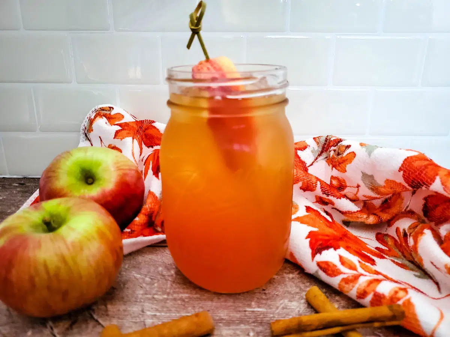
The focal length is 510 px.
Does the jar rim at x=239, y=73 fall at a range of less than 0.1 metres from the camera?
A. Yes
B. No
B. No
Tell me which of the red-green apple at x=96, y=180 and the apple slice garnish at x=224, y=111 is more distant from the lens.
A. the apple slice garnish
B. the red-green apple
B. the red-green apple
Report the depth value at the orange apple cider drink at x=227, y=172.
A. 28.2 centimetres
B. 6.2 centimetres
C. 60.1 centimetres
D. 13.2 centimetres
A. 28.2 centimetres
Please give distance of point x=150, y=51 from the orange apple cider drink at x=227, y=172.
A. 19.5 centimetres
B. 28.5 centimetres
A. 19.5 centimetres
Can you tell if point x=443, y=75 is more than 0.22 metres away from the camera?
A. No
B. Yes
B. Yes
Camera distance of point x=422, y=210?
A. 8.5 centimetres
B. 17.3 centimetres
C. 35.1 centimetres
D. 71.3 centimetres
C. 35.1 centimetres
